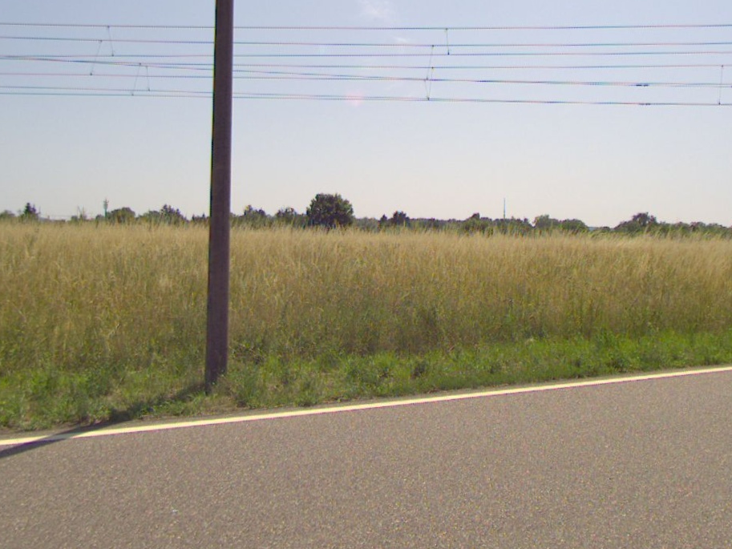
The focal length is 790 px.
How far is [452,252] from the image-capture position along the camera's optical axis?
1282 cm

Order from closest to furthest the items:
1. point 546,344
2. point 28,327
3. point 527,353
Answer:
point 28,327, point 527,353, point 546,344

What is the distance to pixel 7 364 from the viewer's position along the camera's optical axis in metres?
7.56

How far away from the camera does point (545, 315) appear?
10.7 m

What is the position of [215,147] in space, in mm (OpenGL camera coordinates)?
(-1386, 1123, -7111)

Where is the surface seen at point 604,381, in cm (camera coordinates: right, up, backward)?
(232, -99, -792)

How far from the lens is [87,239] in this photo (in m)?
12.6

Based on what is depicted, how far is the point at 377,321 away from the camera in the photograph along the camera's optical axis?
933cm

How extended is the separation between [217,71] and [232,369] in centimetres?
259

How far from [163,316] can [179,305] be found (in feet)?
0.83

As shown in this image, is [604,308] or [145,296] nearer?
[145,296]

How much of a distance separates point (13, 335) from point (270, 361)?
2658mm

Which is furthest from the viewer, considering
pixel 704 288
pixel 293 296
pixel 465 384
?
pixel 704 288

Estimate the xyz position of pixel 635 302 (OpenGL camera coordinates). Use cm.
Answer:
(375, -37, -1132)

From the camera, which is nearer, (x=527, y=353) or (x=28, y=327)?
(x=28, y=327)

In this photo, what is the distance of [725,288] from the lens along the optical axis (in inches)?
531

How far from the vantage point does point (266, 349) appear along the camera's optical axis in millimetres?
8458

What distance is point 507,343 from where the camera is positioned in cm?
933

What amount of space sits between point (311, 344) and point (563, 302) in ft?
12.5

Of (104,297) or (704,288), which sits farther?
(704,288)

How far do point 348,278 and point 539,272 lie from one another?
124 inches

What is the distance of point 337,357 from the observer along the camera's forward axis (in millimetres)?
8294

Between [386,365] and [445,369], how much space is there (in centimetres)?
60
